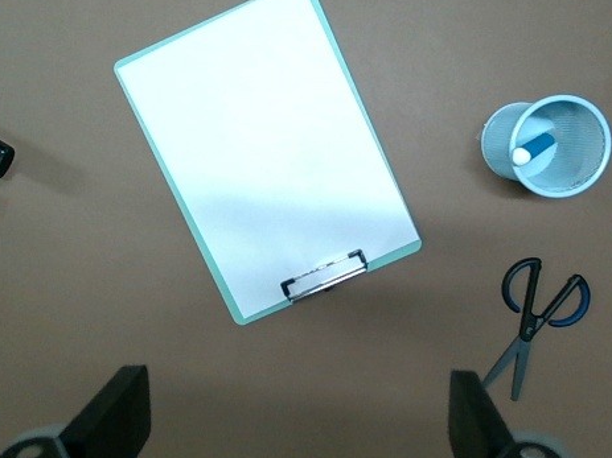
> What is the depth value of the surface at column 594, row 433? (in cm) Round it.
about 57cm
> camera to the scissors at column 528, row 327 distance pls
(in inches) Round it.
about 22in
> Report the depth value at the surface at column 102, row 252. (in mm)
about 572mm
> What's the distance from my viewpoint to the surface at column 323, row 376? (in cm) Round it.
about 58cm
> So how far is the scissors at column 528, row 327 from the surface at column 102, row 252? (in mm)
about 472mm
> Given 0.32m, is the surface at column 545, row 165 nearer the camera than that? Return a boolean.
false
